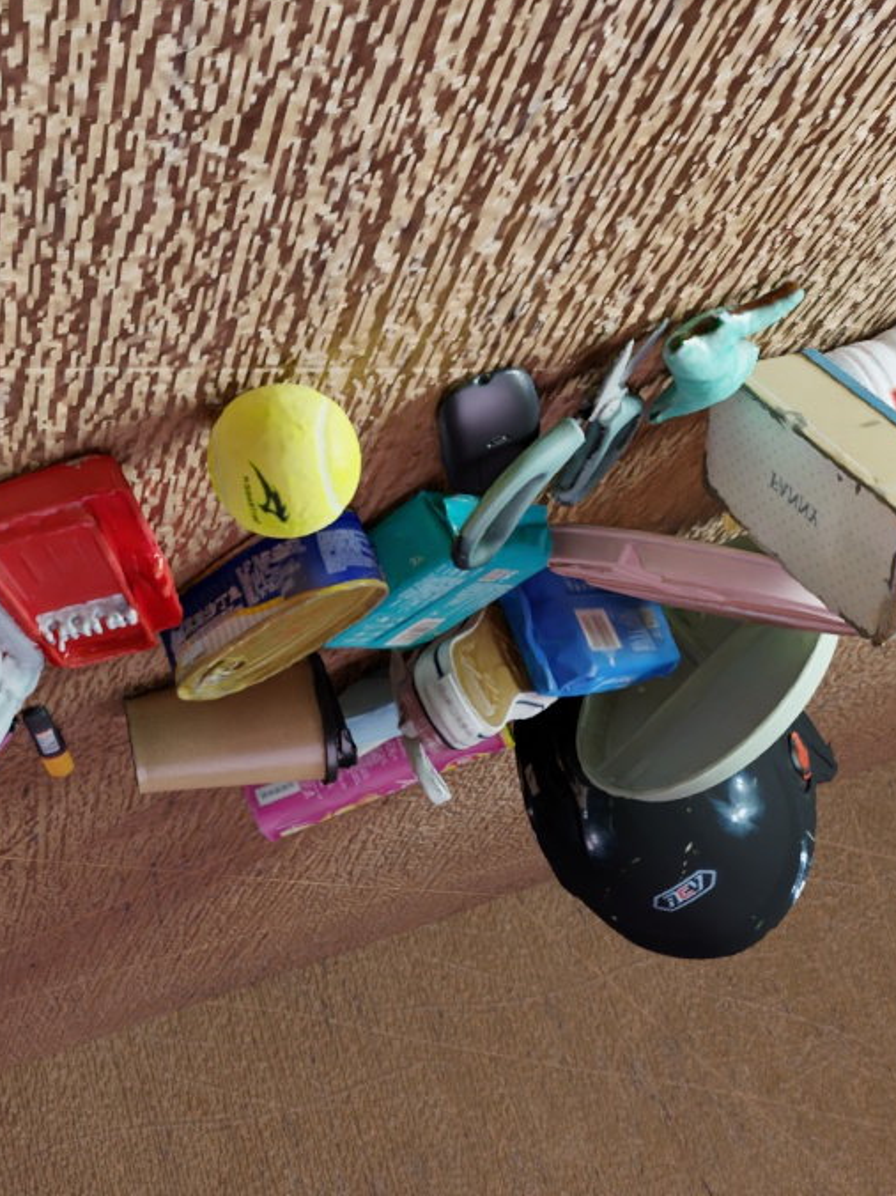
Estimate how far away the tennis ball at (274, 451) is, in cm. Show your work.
Edges: (207, 461), (362, 461)
Physical size across the line of sight ≈ 6.6 cm
Size in pixels = 362 − 207 = 155 px
Focal length ≈ 1620 px
Distance from the camera = focal length × physical size ÷ size in pixels = 1620 × 6.6 ÷ 155 = 69.0 cm
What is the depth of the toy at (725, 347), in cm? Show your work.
Edges: (647, 417), (803, 289)
Physical size across the line of sight ≈ 10.1 cm
Size in pixels = √((803 − 647)² + (417 − 289)²) = 202 px
Distance from the camera = focal length × physical size ÷ size in pixels = 1620 × 10.1 ÷ 202 = 81.0 cm
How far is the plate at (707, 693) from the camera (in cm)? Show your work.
Edges: (584, 774), (836, 636)
Physical size across the line of sight ≈ 20.2 cm
Size in pixels = √((836 − 584)² + (774 − 636)²) = 287 px
Distance from the camera = focal length × physical size ÷ size in pixels = 1620 × 20.2 ÷ 287 = 114.0 cm
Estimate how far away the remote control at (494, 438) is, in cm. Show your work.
Edges: (483, 373), (482, 495)
Physical size across the line of sight ≈ 6.1 cm
Size in pixels = √((483 − 482)² + (495 − 373)²) = 122 px
Distance from the camera = focal length × physical size ÷ size in pixels = 1620 × 6.1 ÷ 122 = 81.0 cm
